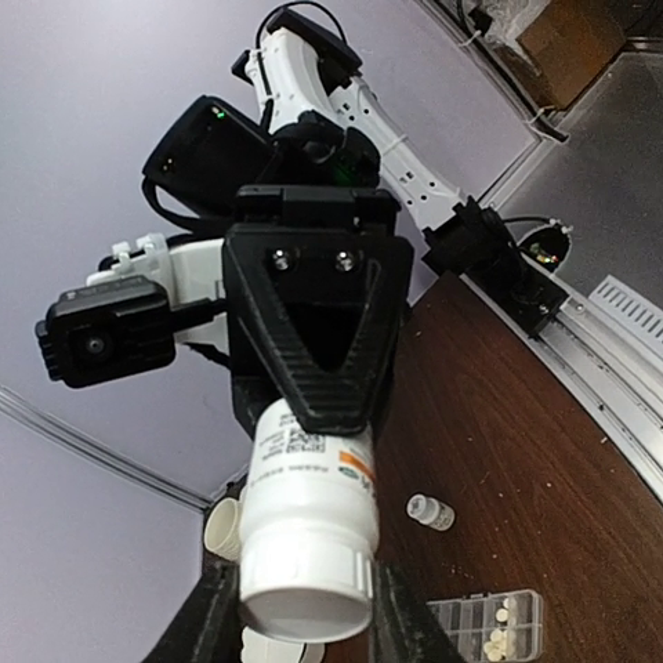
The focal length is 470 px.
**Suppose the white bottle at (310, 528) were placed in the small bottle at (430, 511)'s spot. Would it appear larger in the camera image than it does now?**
no

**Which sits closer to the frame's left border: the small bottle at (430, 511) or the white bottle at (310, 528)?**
the white bottle

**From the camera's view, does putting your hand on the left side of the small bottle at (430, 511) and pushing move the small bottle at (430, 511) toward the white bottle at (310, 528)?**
no

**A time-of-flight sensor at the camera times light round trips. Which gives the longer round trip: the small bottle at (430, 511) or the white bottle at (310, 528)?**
the small bottle

